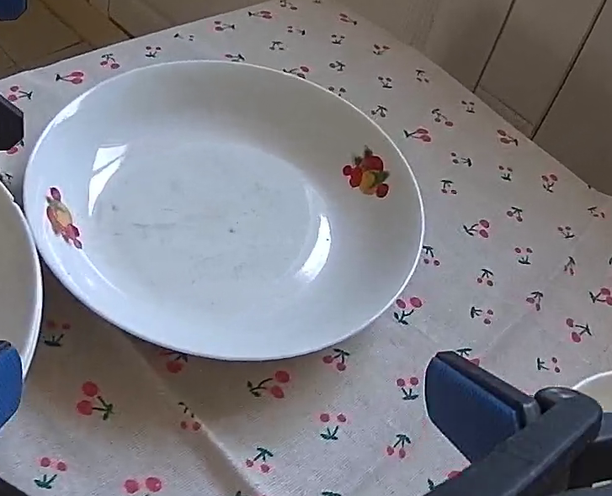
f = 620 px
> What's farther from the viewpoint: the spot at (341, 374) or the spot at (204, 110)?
the spot at (204, 110)
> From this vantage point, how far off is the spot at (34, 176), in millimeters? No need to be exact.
256 mm
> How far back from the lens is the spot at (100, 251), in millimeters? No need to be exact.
270 mm
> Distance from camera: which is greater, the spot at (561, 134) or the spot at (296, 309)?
the spot at (561, 134)
